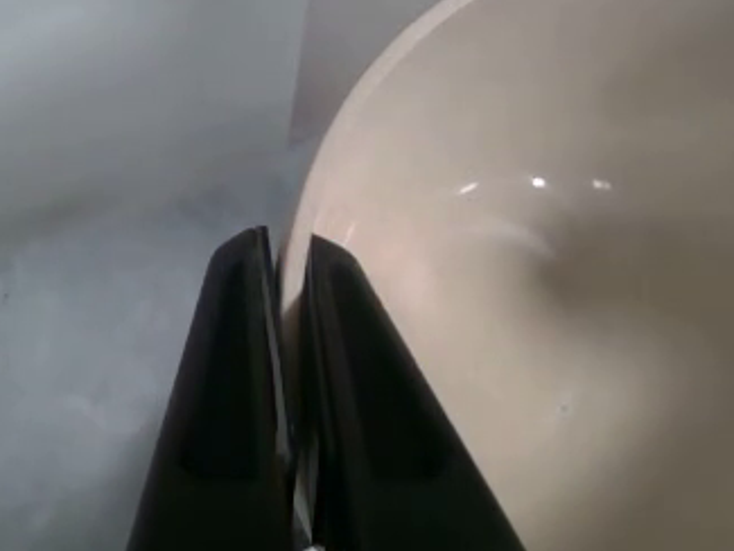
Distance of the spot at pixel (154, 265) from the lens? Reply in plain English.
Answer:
The distance from the camera to the spot at pixel (154, 265) comes out to 69.7 cm.
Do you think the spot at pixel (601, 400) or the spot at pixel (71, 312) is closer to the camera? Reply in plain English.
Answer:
Of the spot at pixel (601, 400) and the spot at pixel (71, 312), the lower depth value goes to the spot at pixel (601, 400).
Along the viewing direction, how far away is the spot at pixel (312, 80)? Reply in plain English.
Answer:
The photo places the spot at pixel (312, 80) at a depth of 62.1 cm.
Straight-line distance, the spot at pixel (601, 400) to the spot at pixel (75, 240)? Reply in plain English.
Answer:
The real-world distance between the spot at pixel (601, 400) and the spot at pixel (75, 240) is approximately 60.3 cm.
